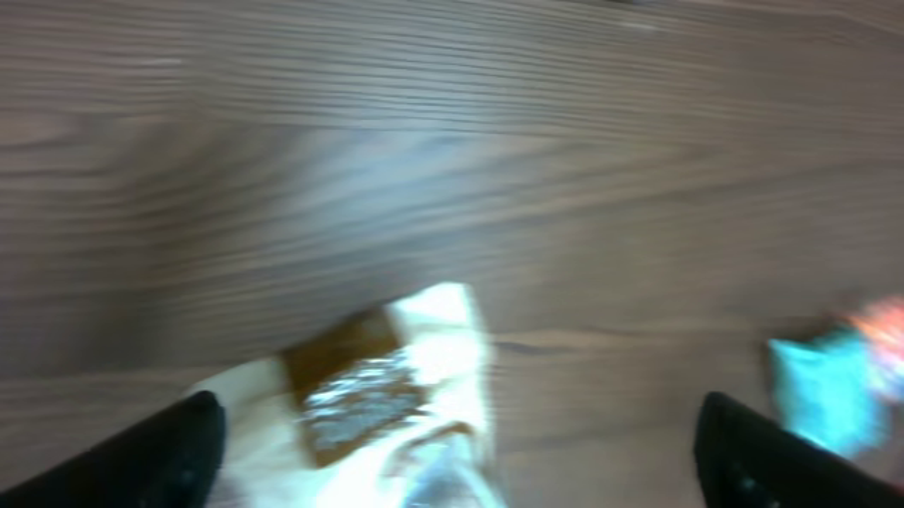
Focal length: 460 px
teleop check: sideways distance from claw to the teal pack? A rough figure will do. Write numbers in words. Twenty-nine centimetres right
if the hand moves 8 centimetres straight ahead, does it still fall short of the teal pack Yes
